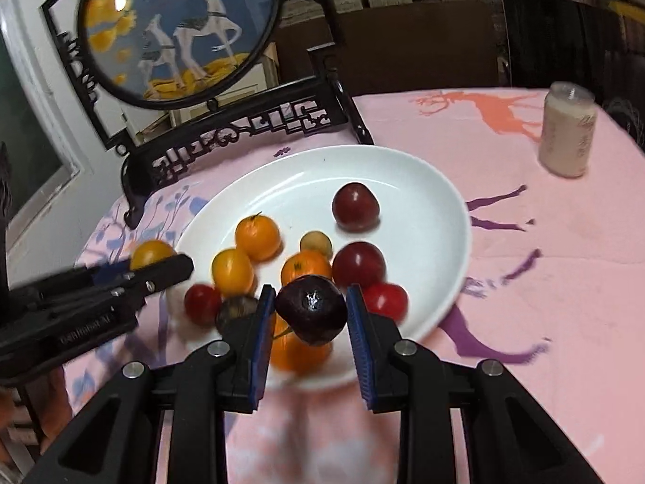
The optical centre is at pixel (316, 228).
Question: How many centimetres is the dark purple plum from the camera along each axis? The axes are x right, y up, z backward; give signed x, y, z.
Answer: 0.0, -3.6, -11.4

